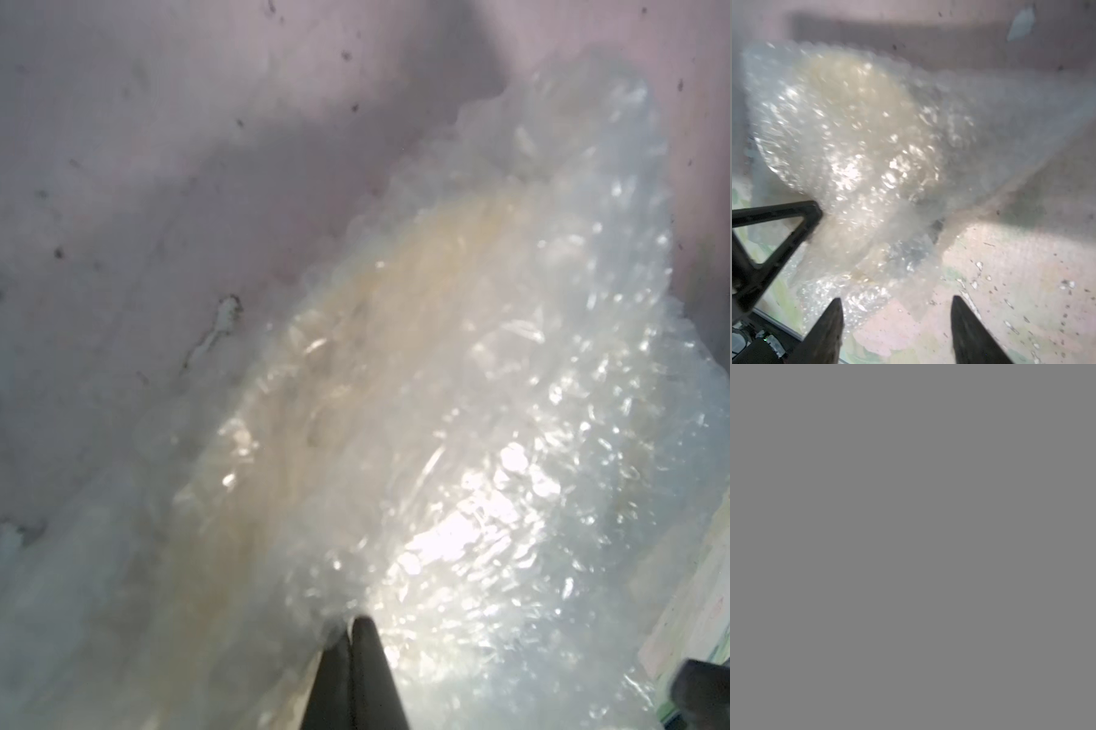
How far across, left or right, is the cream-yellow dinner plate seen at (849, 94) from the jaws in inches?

0.9 in to the left

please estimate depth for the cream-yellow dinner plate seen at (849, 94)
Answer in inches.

4.4 in

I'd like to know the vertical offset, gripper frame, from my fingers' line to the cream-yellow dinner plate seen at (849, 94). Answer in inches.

3.1 in up

